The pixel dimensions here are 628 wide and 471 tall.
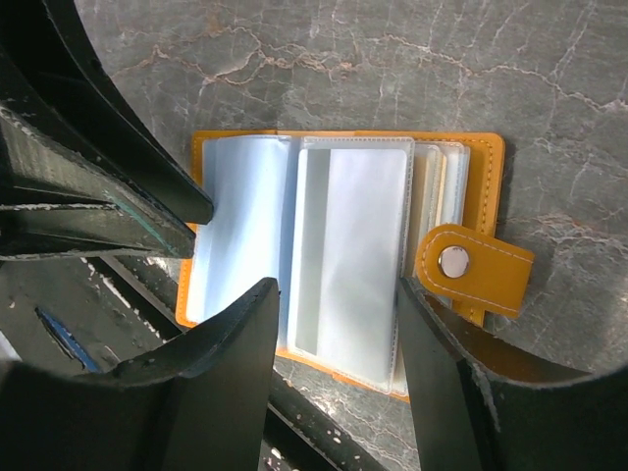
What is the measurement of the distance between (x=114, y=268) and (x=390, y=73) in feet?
0.712

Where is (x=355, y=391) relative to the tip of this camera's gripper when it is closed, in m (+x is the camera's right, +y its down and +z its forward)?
(0.010, 0.050, 0.033)

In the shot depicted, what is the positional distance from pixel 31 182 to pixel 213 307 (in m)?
0.091

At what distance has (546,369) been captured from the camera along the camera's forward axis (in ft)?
0.222

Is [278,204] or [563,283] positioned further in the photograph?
[278,204]

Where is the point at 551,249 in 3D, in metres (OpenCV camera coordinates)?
(0.080, 0.005, 0.137)

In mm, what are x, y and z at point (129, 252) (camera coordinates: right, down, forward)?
(-79, 7, 188)

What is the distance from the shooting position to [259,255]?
0.193m

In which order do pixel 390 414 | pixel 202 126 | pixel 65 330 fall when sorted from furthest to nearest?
pixel 65 330 → pixel 202 126 → pixel 390 414

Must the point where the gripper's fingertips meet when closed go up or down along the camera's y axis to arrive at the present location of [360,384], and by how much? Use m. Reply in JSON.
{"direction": "down", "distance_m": 0.041}

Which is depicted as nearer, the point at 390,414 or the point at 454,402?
the point at 454,402

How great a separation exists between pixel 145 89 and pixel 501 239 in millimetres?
215

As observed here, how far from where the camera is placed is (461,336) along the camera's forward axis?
0.089 metres

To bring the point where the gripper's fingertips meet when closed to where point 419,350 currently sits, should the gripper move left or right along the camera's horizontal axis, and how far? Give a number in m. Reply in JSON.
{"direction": "right", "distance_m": 0.018}

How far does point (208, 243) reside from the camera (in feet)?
0.693

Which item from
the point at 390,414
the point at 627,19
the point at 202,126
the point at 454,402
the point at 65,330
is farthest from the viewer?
the point at 65,330

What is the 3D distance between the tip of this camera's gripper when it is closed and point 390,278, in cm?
1.9

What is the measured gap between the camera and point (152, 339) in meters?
0.259

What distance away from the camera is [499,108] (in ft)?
0.475

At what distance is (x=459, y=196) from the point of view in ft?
0.467

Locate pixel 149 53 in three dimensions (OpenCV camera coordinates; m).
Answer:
(-0.095, -0.105, 0.251)

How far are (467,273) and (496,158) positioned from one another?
0.044 meters

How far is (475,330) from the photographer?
92mm

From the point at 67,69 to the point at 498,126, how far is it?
0.169 metres

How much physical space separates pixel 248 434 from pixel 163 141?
0.190 meters

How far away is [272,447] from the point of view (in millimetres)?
211

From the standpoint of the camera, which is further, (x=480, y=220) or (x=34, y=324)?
(x=34, y=324)
